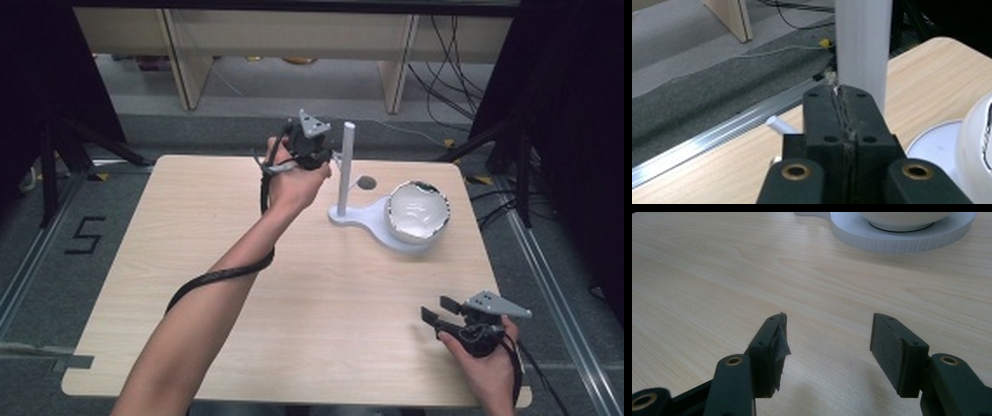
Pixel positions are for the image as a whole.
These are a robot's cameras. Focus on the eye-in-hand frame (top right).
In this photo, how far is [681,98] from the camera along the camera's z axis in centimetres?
142.3

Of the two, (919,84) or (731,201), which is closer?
(731,201)

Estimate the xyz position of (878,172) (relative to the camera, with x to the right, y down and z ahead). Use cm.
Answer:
(1.5, 1.6, 8.1)

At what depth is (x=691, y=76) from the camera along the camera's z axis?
152.1 centimetres

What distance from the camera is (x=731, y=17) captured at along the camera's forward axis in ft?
5.352

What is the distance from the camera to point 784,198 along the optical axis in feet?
0.211

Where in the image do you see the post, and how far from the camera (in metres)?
[862, 33], 0.127 metres

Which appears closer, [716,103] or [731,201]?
[731,201]

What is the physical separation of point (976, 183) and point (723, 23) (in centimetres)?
170.5

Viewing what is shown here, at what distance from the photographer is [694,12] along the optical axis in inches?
75.24

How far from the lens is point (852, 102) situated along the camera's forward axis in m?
0.104

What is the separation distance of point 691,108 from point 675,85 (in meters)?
0.175

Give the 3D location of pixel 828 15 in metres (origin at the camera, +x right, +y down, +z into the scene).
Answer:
(0.083, -0.440, 1.788)

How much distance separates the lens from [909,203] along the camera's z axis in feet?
0.208

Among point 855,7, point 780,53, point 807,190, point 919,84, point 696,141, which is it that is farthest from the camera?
point 780,53

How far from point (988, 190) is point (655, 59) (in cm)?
163.8

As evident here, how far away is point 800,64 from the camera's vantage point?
5.004 ft

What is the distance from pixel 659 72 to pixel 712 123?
444 mm
